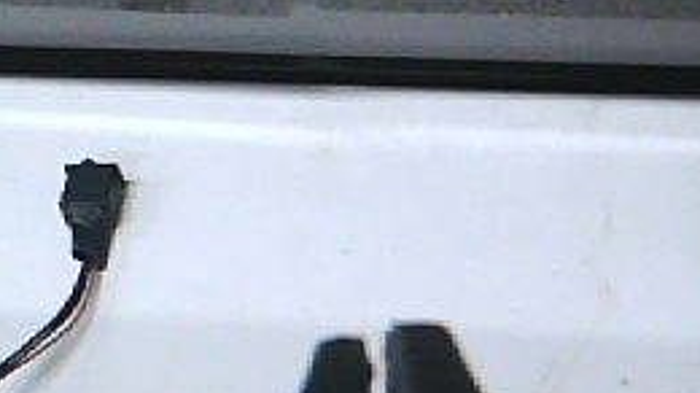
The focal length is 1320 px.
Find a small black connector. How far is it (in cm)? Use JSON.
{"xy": [95, 187], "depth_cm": 49.3}
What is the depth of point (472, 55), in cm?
51.7
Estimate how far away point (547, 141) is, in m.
0.50
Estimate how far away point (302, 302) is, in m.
0.47
